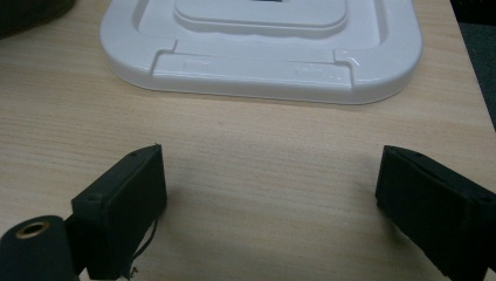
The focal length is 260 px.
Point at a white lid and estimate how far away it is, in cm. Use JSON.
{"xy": [263, 47], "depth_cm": 13.6}
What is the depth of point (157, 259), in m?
0.094
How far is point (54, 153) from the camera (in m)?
0.115
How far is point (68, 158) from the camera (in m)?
0.114
